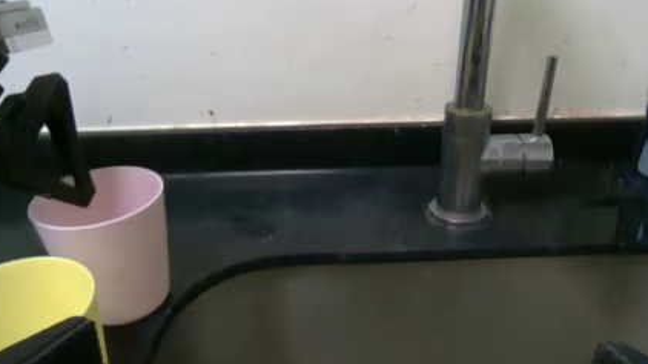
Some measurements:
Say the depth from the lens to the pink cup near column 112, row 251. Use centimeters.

29.6

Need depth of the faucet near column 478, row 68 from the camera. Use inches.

14.1

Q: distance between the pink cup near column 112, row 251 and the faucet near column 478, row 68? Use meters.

0.271

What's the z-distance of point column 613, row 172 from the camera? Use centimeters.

46.5

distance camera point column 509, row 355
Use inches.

16.3

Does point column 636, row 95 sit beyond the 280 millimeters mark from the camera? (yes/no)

yes

